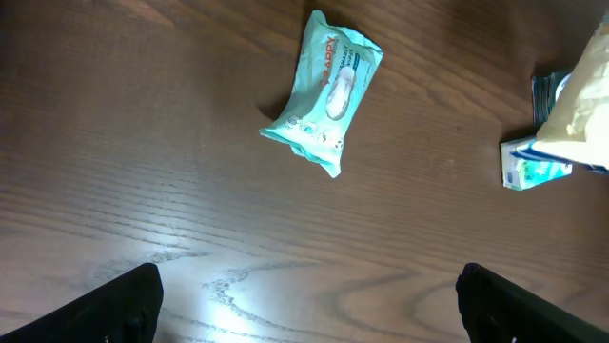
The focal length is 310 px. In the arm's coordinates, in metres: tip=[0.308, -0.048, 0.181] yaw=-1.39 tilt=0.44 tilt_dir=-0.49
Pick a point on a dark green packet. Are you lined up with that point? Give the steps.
Dark green packet: at (548, 85)
Spot straight below the gripper: (244, 185)
Gap right in the image ~ 0.329 m
Gap up in the image ~ 0.106 m
Image right, in the arm's axes = (cos(yaw), sin(yaw)) = (cos(-1.39), sin(-1.39)) = (0.180, -0.984)
Image up, in the arm's axes = (-sin(yaw), cos(yaw)) = (0.984, 0.180)
Move = gap right * image right + gap up * image up = 0.329 * (0.180, -0.984) + 0.106 * (0.984, 0.180) = (0.164, -0.305) m
Goal = tip + move = (0.308, -0.048) + (0.164, -0.305) = (0.472, -0.353) m
Length of the move = sqrt(0.164**2 + (-0.305)**2) = 0.346 m
Lined up (within 0.02 m)? 0.346 >= 0.02, so no
